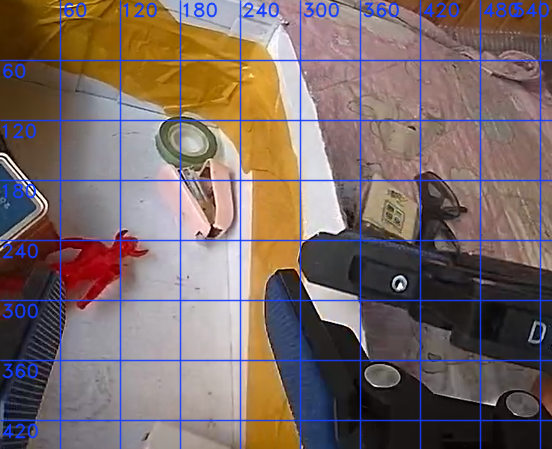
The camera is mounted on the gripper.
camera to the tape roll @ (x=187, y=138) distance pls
38.3 centimeters
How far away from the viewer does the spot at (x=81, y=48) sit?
32.8 centimeters
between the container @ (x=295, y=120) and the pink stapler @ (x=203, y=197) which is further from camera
the pink stapler
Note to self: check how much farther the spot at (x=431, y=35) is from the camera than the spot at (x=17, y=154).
46.9 centimeters
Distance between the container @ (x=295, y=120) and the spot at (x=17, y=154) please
19.0 centimeters
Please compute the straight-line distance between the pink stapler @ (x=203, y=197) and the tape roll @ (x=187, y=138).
6.5 centimeters
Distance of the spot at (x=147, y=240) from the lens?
32.6 centimeters
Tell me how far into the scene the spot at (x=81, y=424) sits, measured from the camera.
24.2 centimeters
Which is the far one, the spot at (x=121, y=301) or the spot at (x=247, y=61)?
the spot at (x=247, y=61)
